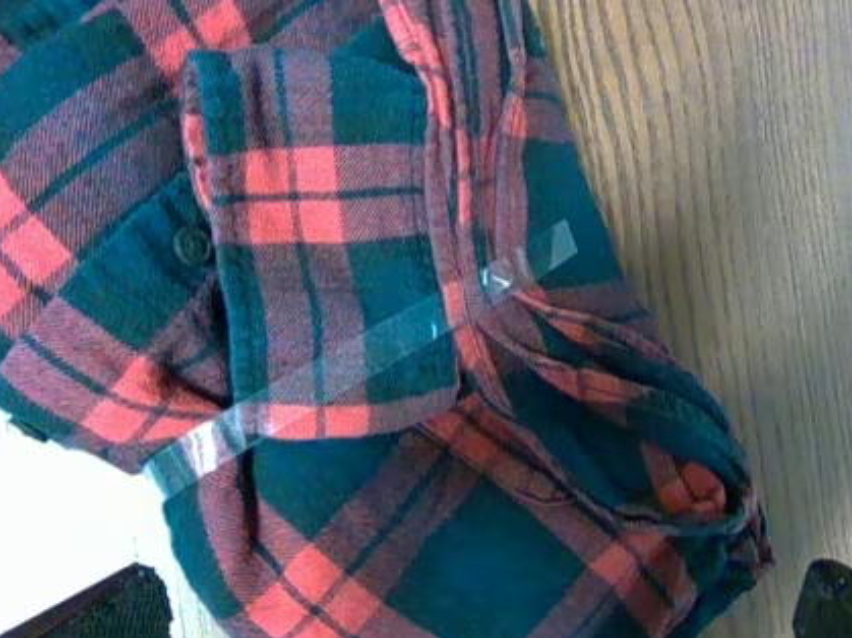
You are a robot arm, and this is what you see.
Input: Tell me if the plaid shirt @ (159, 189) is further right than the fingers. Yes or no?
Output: no
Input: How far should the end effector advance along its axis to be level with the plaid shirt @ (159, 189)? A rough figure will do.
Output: roughly 110 mm
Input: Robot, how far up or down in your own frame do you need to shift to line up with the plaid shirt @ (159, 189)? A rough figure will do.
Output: up: 37 mm
